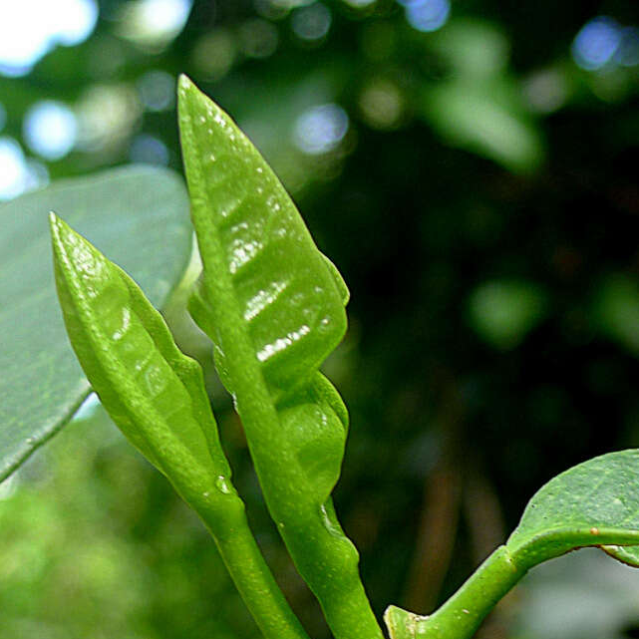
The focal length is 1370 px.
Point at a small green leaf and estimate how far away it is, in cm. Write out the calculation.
Location: (266, 302)
Edge pixels: (186, 79), (320, 499)
Size in the image = √((320 - 186)² + (499 - 79)²) = 441 px
True size ≈ 3.5 cm
Depth = focal length × true size / size in the image = 1370 × 3.5 / 441 = 10.9 cm
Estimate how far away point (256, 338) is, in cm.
11.0
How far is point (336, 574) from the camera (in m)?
0.110
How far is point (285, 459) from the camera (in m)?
0.109
